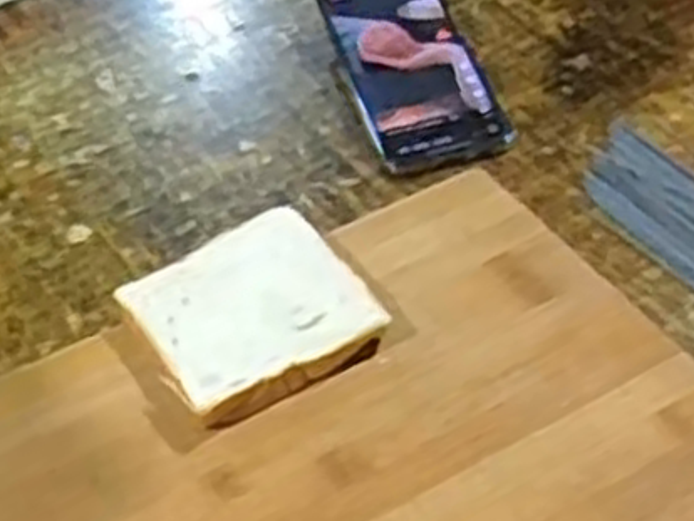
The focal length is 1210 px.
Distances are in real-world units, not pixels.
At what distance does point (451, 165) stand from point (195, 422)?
0.754 feet

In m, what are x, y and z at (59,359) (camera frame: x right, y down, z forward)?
(-0.134, 0.046, 0.564)

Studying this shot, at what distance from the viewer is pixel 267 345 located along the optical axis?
54.0cm

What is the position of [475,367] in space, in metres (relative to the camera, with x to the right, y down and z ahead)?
(0.057, 0.048, 0.540)

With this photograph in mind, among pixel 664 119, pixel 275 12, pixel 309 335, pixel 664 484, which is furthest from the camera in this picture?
pixel 275 12

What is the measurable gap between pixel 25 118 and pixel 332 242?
0.757 ft

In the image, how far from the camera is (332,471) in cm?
50.6

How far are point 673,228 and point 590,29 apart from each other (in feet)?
0.59

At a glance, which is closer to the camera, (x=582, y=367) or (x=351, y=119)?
(x=582, y=367)

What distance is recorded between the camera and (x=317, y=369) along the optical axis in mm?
537

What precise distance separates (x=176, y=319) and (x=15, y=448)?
0.298 feet

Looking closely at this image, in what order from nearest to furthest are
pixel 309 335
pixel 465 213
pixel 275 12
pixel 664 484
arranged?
1. pixel 664 484
2. pixel 309 335
3. pixel 465 213
4. pixel 275 12

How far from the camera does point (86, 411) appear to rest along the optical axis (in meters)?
0.54

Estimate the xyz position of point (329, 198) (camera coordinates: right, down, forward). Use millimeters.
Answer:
(-9, -33, 657)

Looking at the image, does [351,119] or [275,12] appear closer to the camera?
[351,119]

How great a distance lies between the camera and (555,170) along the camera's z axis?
656 mm

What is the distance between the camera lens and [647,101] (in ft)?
2.27

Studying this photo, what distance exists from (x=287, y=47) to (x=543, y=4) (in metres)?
0.16

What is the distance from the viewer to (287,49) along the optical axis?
755 mm

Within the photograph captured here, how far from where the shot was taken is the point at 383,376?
0.54 m

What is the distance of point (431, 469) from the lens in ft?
1.64

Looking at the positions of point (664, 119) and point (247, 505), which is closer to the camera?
point (247, 505)

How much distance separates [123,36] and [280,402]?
0.34m
